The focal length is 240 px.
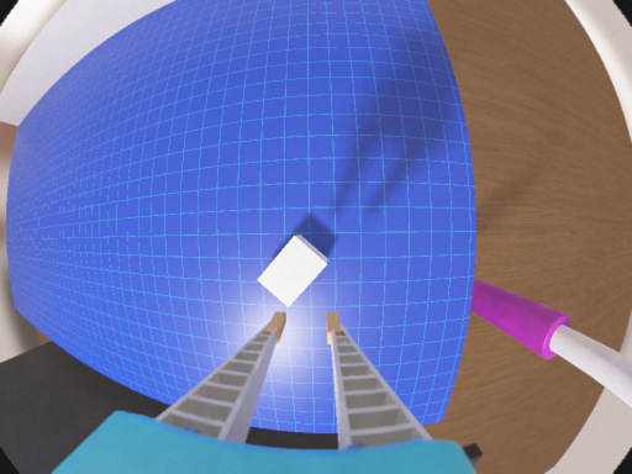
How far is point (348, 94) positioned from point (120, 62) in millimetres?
520

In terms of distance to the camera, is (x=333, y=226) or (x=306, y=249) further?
(x=333, y=226)

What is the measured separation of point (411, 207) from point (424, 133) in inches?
3.94

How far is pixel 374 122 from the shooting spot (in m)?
0.27

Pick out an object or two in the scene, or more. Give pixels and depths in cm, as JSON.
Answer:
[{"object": "block", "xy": [293, 269], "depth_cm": 23.9}]

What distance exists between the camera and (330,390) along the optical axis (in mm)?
284

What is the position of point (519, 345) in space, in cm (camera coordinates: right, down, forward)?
(146.8, 78.1, 112.7)

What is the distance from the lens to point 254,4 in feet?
0.87

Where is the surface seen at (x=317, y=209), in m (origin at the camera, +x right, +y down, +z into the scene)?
(0.002, -0.032, 0.274)

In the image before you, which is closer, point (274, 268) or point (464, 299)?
point (274, 268)

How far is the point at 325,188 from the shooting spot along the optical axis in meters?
0.27

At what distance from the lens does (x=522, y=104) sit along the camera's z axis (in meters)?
1.05

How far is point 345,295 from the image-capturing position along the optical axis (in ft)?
0.91

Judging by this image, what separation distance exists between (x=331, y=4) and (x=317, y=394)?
61.5 cm

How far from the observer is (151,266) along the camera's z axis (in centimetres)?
29.5

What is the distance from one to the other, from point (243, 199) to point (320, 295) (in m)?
0.15

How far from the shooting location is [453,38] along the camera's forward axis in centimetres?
106.0
